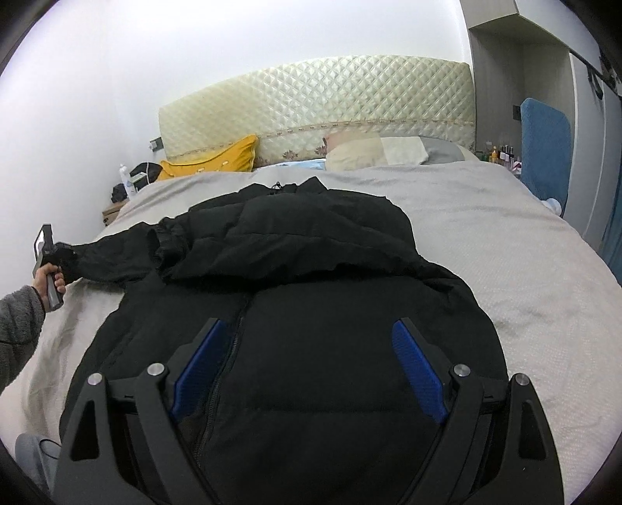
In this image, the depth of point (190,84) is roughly 989 millimetres.
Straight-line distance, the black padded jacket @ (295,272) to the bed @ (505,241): 427 millimetres.
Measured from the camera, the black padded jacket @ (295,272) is 297 millimetres away.
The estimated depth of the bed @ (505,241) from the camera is 366 millimetres.
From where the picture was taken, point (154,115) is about 1109 millimetres away.
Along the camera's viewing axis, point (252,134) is 1080 millimetres out.
